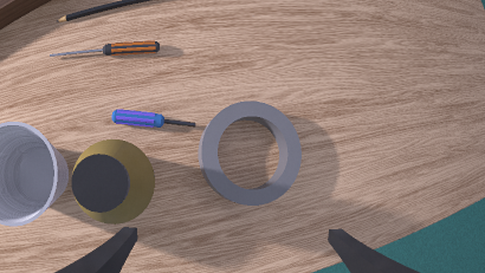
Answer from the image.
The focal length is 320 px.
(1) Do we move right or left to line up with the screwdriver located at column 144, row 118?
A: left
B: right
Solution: A
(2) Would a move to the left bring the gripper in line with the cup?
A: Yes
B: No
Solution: A
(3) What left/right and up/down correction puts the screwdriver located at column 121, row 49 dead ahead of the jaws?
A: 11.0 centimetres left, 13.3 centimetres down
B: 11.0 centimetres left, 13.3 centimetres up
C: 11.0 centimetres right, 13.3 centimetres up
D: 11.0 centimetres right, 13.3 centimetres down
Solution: B
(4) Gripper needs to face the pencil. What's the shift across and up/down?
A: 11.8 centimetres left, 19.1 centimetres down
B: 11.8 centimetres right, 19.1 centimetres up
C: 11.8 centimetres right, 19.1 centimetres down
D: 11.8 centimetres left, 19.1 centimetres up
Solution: D
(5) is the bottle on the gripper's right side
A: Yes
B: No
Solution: B
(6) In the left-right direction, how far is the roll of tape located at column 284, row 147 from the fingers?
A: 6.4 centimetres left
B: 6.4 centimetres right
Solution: B
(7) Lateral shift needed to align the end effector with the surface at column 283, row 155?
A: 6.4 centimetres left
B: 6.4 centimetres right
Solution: B
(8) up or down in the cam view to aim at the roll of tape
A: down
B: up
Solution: B
